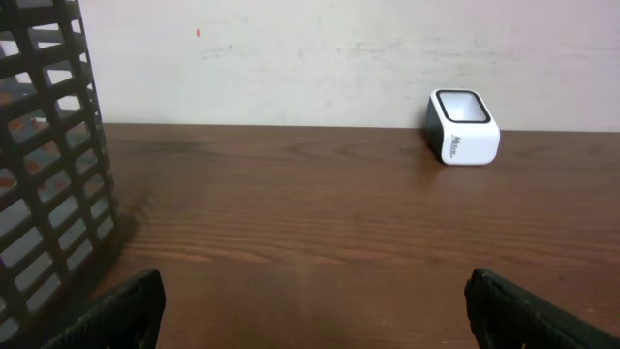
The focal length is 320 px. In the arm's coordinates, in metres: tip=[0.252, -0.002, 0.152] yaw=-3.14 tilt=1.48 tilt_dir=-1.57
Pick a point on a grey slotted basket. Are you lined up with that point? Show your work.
Grey slotted basket: pixel (59, 218)
Going straight down, the gripper lands: below the image
Error right in the image ≈ -0.190 m
Error up in the image ≈ 0.120 m
Image right, in the arm's axes = (cos(yaw), sin(yaw)) = (cos(-3.14), sin(-3.14)) = (-1.000, -0.002)
Image up, in the arm's axes = (-sin(yaw), cos(yaw)) = (0.002, -1.000)
Move = error right × image right + error up × image up = -0.190 × (-1.000, -0.002) + 0.120 × (0.002, -1.000) = (0.190, -0.120) m
Target = tip + move = (0.252, -0.002) + (0.190, -0.120) = (0.442, -0.122) m
Distance to move = √(0.190² + (-0.120)²) = 0.225 m
Lined up (within 0.02 m)? 0.225 ≥ 0.02, so no
